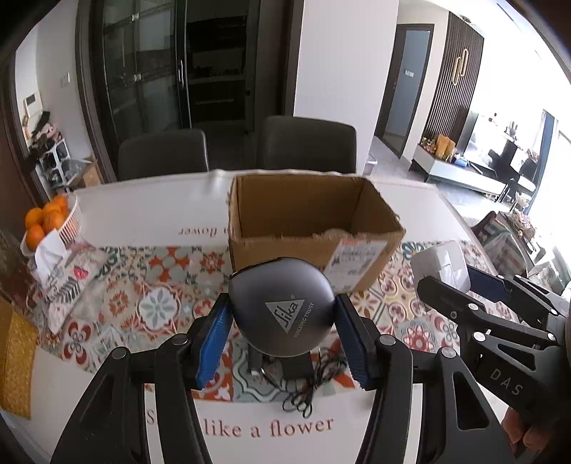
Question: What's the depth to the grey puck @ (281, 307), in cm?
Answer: 10.0cm

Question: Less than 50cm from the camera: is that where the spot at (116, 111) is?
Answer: no

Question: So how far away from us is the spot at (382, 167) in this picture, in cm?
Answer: 238.4cm

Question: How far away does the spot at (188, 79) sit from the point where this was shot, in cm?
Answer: 232.8cm

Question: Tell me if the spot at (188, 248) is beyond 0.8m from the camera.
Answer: no

